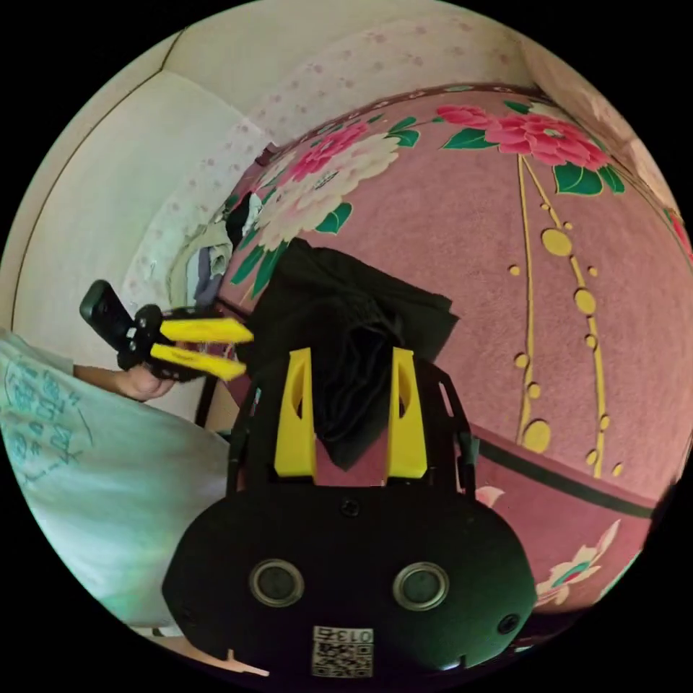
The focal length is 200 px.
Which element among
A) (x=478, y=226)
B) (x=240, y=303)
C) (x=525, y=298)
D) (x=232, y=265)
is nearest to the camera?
(x=525, y=298)

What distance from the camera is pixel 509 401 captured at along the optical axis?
0.577 feet

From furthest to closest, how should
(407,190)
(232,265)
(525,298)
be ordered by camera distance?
(232,265)
(407,190)
(525,298)

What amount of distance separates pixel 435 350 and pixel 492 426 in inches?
4.36

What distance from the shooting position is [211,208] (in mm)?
1269

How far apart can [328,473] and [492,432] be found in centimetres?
23.4

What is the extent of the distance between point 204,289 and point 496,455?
1102 millimetres

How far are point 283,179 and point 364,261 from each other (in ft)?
3.35

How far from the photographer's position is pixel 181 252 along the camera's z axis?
911 mm

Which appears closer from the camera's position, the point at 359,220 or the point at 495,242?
the point at 495,242

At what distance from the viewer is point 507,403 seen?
176mm

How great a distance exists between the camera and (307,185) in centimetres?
62.4

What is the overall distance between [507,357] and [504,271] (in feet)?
0.38

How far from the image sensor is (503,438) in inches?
6.59

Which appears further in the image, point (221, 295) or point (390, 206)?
point (221, 295)

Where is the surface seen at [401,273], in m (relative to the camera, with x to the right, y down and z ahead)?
(0.080, -0.120, 0.293)

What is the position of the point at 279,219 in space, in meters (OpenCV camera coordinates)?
(-0.257, -0.488, 0.634)

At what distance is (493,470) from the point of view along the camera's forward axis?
0.532 feet

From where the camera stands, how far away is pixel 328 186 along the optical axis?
1.709 ft

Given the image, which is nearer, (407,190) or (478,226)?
(478,226)

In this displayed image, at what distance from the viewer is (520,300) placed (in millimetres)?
191

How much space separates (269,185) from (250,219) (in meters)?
0.37

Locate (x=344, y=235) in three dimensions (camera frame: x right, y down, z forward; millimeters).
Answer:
(-9, -244, 390)
